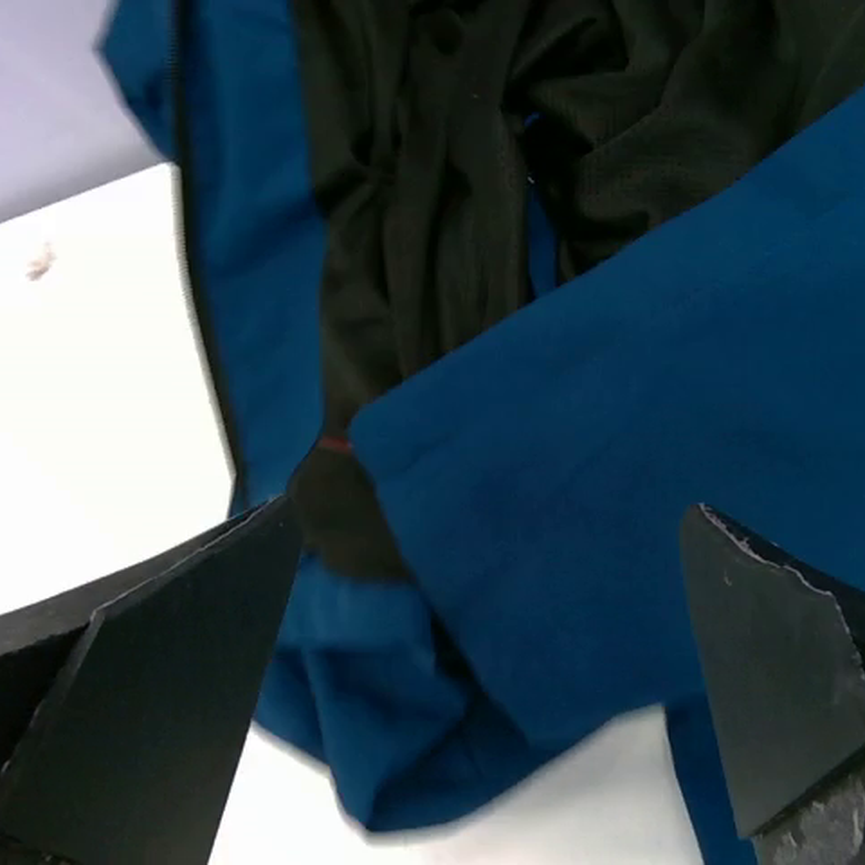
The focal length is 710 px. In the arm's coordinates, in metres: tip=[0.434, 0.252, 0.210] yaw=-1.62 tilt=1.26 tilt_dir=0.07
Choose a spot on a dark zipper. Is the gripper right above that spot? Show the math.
Dark zipper: pixel (182, 35)
Where the gripper would land: (597, 584)
Offset right in the picture ≈ -0.143 m
Offset up in the picture ≈ 0.212 m
Picture right, in the arm's axes = (cos(yaw), sin(yaw)) = (cos(-1.62), sin(-1.62)) = (-0.049, -0.999)
Picture up, in the arm's axes = (-sin(yaw), cos(yaw)) = (0.999, -0.049)
Move = offset right × picture right + offset up × picture up = -0.143 × (-0.049, -0.999) + 0.212 × (0.999, -0.049) = (0.219, 0.132) m
New position = tip + move = (0.434, 0.252) + (0.219, 0.132) = (0.653, 0.384) m
Length of the move = √(0.219² + 0.132²) = 0.256 m
Lined up (within 0.02 m)? 0.256 ≥ 0.02, so no
